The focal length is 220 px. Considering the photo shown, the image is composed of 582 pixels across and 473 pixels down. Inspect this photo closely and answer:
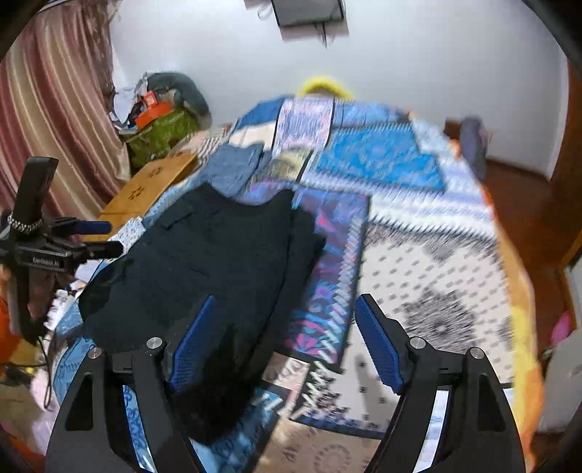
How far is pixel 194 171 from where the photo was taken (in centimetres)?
83.3

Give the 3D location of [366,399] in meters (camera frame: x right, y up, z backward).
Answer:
(0.069, -0.133, -0.146)

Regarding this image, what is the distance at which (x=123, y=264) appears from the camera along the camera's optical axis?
211 millimetres

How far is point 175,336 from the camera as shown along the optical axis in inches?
2.96

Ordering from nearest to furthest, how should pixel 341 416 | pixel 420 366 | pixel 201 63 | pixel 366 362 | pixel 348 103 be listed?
pixel 420 366 → pixel 341 416 → pixel 366 362 → pixel 348 103 → pixel 201 63

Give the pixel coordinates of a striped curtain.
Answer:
[55, 109]

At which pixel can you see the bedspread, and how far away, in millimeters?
(437, 262), 243 millimeters

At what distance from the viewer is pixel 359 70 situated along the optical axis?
1.041 m

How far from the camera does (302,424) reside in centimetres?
12.7

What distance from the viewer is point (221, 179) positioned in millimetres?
526

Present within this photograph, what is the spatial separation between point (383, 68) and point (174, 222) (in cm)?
147.2

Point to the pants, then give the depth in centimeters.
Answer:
[204,262], 21.1 centimeters

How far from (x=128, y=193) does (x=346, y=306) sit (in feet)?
2.919

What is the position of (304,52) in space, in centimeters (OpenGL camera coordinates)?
(12.7, 118.4, -103.6)

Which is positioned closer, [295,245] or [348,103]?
[295,245]

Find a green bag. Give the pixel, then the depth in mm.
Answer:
[160, 135], 1250 mm

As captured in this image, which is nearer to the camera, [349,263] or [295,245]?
[295,245]

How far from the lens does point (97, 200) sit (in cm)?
119.7

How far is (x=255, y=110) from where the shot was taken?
71.9 centimetres

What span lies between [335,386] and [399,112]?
2.277ft
